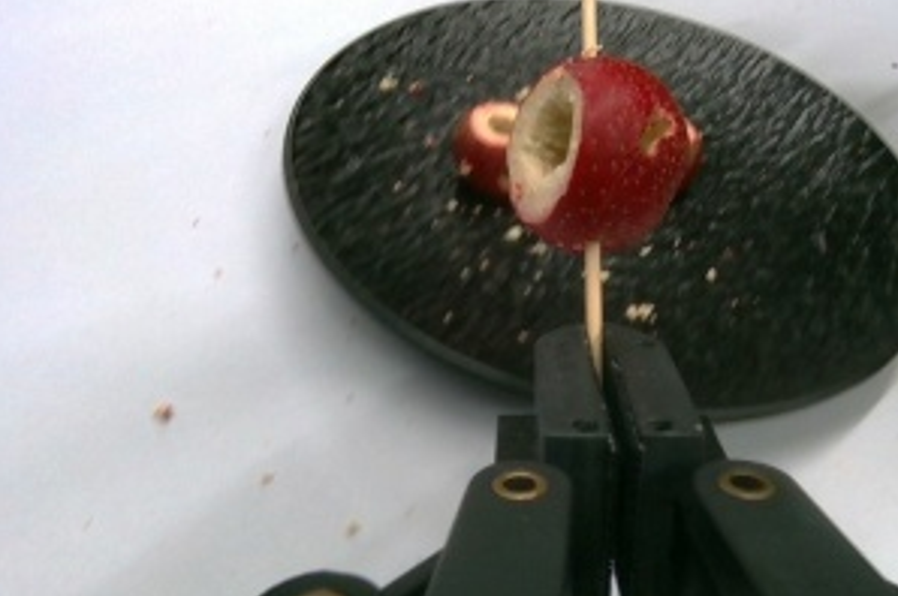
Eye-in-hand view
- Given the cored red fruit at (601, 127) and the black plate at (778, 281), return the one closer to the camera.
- the cored red fruit
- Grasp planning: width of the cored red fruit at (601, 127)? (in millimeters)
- about 26 millimeters
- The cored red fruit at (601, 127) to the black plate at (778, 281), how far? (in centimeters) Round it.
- about 13 centimeters
